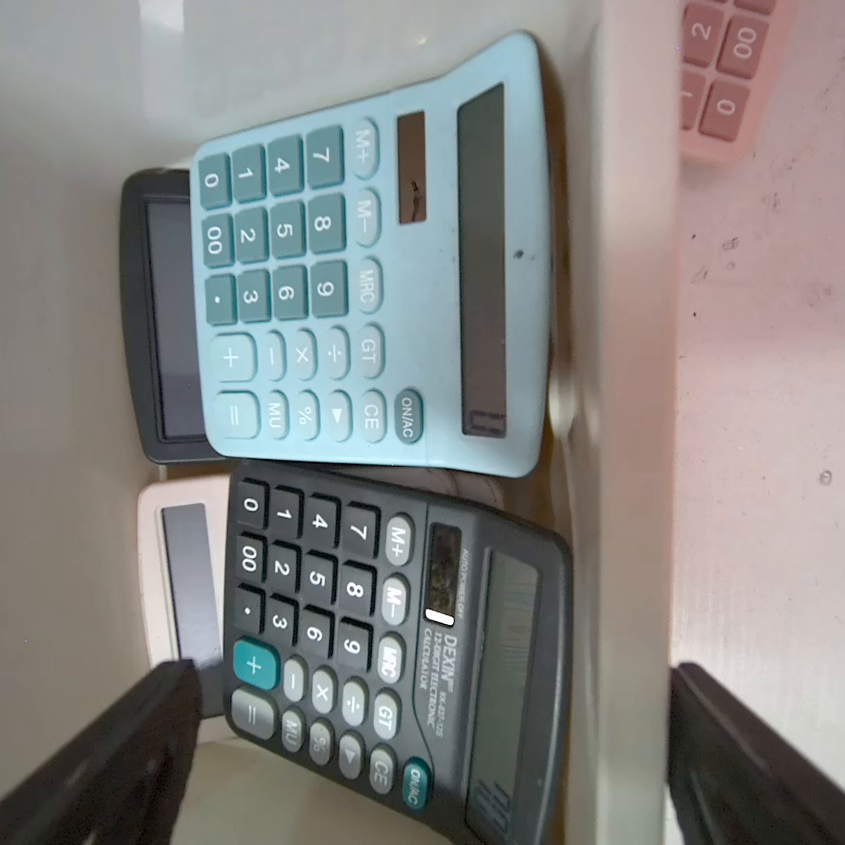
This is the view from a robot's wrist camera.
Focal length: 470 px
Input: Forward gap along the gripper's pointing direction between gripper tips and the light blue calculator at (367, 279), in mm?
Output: 103
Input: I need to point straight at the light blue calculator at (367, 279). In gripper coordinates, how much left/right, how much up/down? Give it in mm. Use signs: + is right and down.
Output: [-25, -56]
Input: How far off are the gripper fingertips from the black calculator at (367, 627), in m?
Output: 0.088
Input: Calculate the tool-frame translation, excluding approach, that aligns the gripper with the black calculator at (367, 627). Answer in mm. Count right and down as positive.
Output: [-27, 55]
